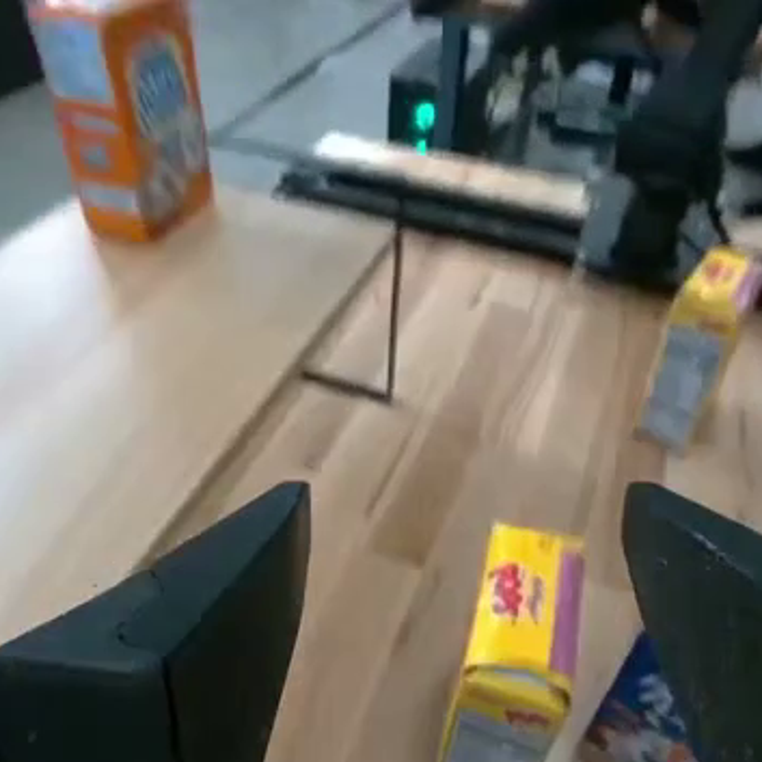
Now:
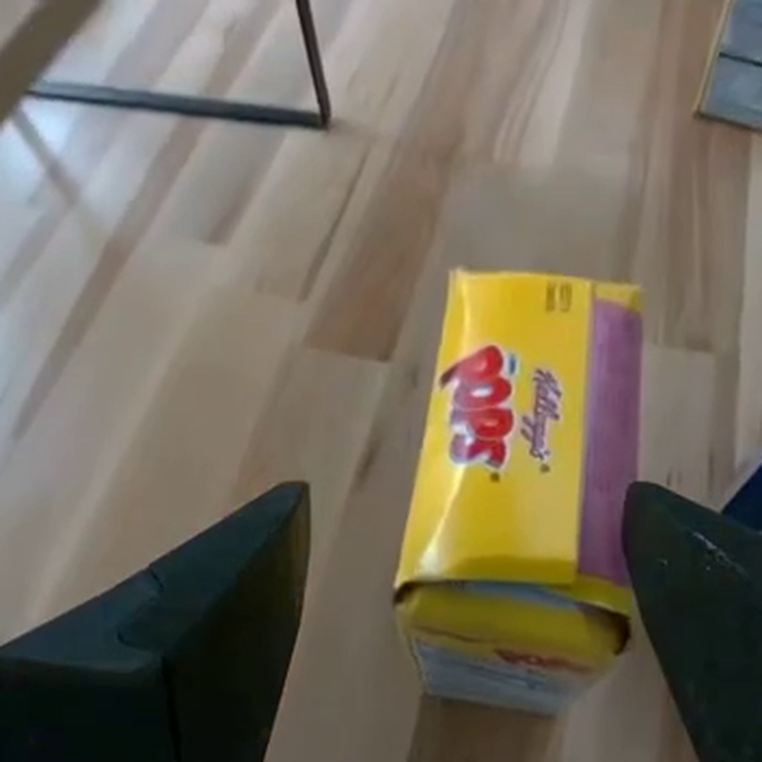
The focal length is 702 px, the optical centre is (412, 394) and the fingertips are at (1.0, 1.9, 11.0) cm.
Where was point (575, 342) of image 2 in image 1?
[553, 566]
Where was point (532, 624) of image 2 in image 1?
[525, 693]
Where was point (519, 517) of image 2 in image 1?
[524, 642]
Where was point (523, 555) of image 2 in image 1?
[525, 657]
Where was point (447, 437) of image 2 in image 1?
[491, 602]
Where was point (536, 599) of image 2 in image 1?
[529, 679]
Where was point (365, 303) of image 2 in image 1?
[409, 526]
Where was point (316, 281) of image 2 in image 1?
[376, 506]
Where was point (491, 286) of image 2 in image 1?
[512, 533]
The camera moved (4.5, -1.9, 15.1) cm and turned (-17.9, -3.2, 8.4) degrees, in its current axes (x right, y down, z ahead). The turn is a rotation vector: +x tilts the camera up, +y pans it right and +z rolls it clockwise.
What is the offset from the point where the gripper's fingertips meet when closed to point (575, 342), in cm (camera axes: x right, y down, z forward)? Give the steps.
Match in image 1: (553, 566)
Lens distortion: small, but the point shifts too little to triangulate reliably
Depth ≈ 13.0 cm
Right of the camera = (x − centre x) × depth / focal length = (575 − 412) × 13.0 / 702 = 3.0 cm
Down from the camera = (y − centre y) × depth / focal length = (342 − 394) × 13.0 / 702 = -1.0 cm
Offset = (right, down, depth) − fingertips = (3.0, -1.0, 13.0) − (1.0, 1.9, 11.0) = (2.0, -2.9, 2.0) cm
Would the fingertips close on that exact spot? no
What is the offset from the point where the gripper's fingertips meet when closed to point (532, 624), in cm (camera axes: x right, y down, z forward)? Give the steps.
Match in image 1: (525, 693)
Lens distortion: small
Corrected for the turn = (525, 693) rotated by (17.9, 3.2, -8.4) degrees = (580, 439)
Disparity in y = 439 − 624 = -185 px
Pixels from centre = 439 − 394 = 45 px
Depth = (focal length × move down − pixels from centre × move ahead) / disparity = (702 × (-1.9) − 45 × 15.1) / (-185) = (-1333.8 − 679.5) / (-185) = -2013.3 / (-185) = 10.9 cm
Right of the camera = (x − centre x) × depth / focal length = (532 − 412) × 10.9 / 702 = 1.9 cm
Down from the camera = (y − centre y) × depth / focal length = (624 − 394) × 10.9 / 702 = 3.6 cm
Offset = (right, down, depth) − fingertips = (1.9, 3.6, 10.9) − (1.0, 1.9, 11.0) = (0.9, 1.7, -0.1) cm
Would the fingertips close on that exact spot? maybe
